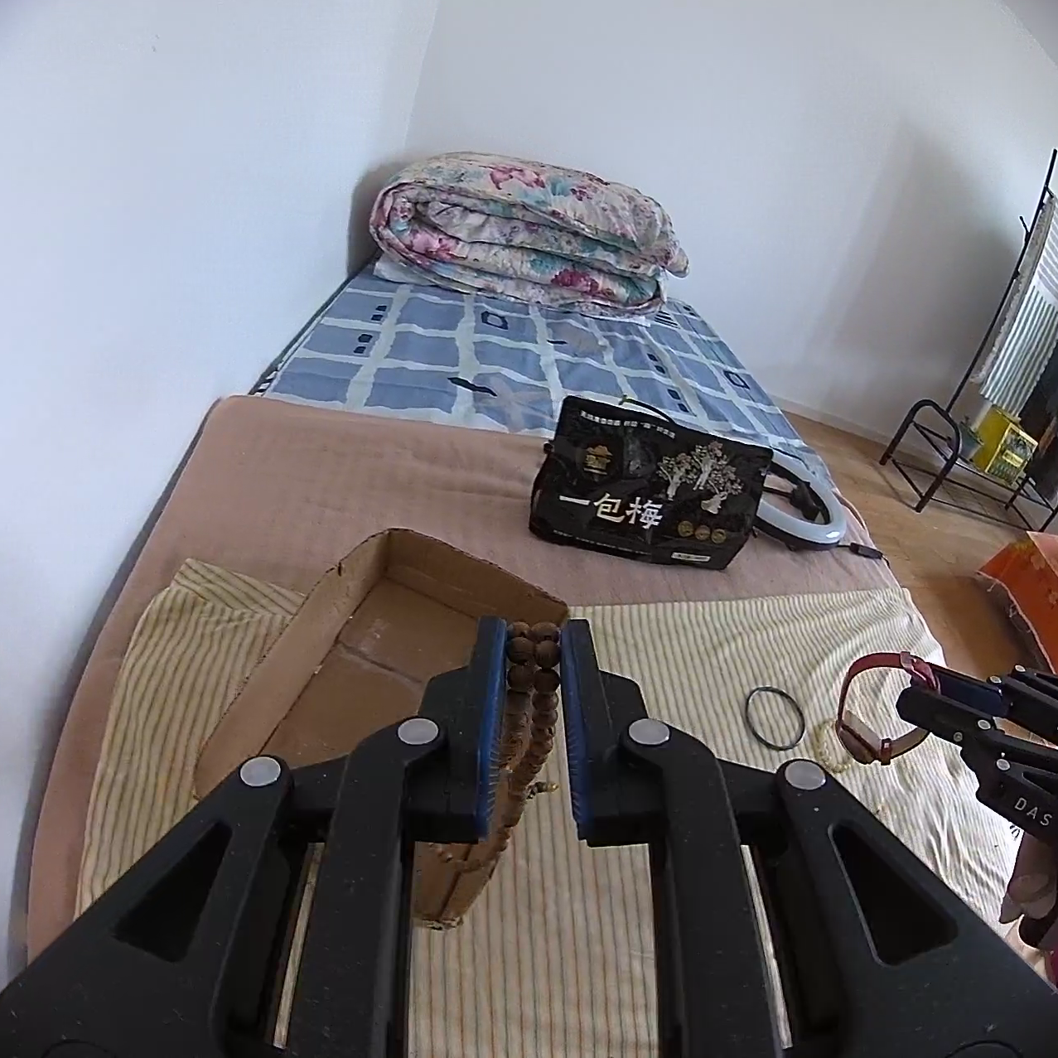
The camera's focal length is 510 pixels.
**What is the distance between the camera and the black snack bag, in cm? Tell me briefly.**
Approximately 50.0 centimetres.

**i need the depth for the striped cloth near 203,633
Use cm. Tell me briefly.**
It's 33.5 centimetres away.

**Is the black snack bag's width under 10 centimetres? Write 1 for yes and 0 for no.**
0

**The cardboard box near 392,618 and the brown blanket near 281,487: which one is nearer to the camera? Tell me briefly.**
It's the cardboard box.

